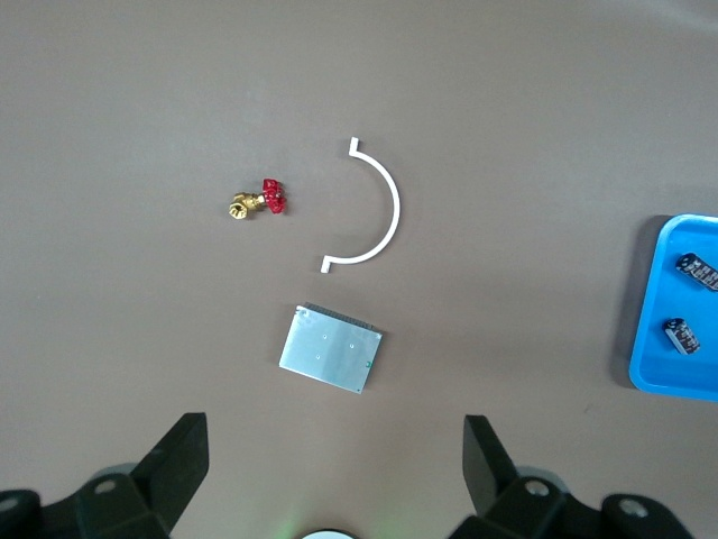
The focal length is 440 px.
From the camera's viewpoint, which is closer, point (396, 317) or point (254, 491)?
point (396, 317)

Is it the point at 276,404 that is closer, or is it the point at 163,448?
the point at 163,448

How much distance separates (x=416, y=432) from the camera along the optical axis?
69.0 centimetres

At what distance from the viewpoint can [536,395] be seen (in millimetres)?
674

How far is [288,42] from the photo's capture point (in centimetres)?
61.7

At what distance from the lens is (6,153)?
656 millimetres

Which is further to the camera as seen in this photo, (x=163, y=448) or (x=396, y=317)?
(x=396, y=317)

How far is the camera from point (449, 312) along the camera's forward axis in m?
0.661

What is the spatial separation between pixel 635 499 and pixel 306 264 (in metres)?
0.586

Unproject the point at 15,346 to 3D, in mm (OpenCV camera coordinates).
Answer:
(-563, 117, 699)

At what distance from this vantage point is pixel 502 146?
625 millimetres

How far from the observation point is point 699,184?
2.031 ft

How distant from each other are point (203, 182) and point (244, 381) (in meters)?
0.315

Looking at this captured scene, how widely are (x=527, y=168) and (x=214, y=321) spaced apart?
525 mm

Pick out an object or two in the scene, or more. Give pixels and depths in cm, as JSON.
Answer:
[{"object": "grey box", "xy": [332, 352], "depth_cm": 63.9}]

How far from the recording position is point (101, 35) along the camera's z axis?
0.627 meters

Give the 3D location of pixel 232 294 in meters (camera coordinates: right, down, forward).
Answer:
(-0.201, 0.032, 0.673)

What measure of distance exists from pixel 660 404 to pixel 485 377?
0.274 meters
